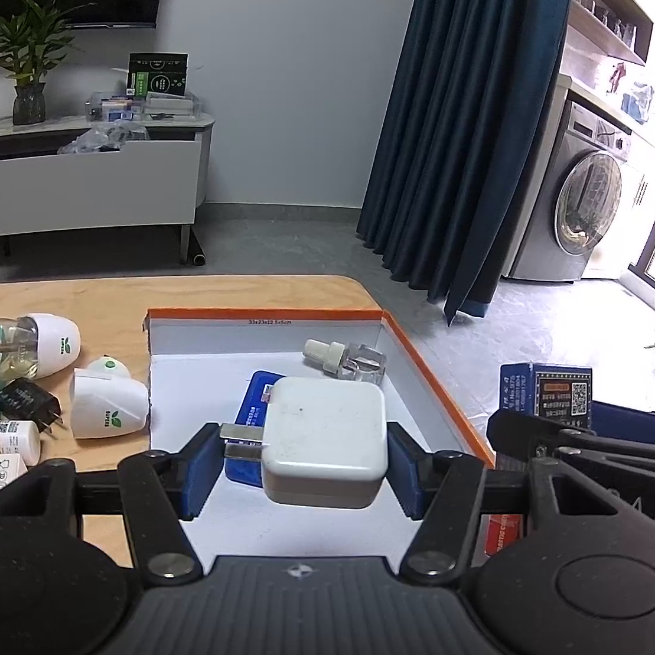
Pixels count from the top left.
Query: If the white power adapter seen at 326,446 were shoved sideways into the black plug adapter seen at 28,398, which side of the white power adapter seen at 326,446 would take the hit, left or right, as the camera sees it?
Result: left
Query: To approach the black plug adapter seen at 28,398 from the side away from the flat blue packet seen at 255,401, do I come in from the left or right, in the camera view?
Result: left
